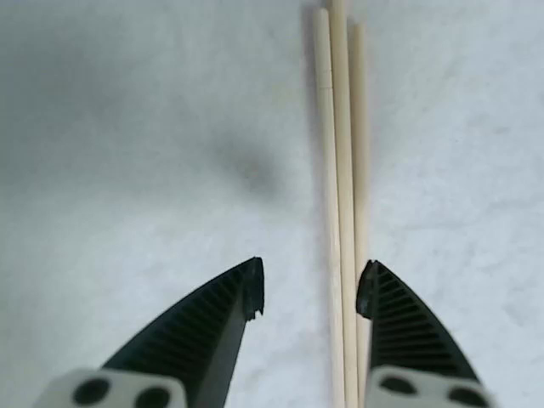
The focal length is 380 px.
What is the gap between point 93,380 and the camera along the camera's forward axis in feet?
0.247

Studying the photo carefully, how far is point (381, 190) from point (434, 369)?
8.8cm

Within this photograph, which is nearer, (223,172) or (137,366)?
(137,366)

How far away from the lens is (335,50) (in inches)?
5.54

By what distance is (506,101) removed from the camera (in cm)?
15.2

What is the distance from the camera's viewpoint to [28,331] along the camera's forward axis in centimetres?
15.9

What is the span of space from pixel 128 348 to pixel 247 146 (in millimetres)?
85

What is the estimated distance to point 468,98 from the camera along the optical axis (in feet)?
0.492

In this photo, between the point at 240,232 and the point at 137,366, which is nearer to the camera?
the point at 137,366

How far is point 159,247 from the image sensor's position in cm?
15.5

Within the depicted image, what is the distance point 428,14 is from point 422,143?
0.154 ft

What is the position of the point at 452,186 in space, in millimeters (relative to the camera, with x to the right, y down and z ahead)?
(72, -7, 160)

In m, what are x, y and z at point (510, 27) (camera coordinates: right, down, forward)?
(0.087, -0.066, 0.144)

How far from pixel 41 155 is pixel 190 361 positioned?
102 mm

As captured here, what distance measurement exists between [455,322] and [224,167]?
0.419ft

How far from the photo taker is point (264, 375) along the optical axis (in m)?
0.177

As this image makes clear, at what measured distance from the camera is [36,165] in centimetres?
14.2

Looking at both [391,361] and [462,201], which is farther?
[462,201]

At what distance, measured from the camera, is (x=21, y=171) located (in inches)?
5.58

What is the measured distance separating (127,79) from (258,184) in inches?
2.38

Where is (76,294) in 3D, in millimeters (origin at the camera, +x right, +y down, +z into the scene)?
(-83, 37, 157)
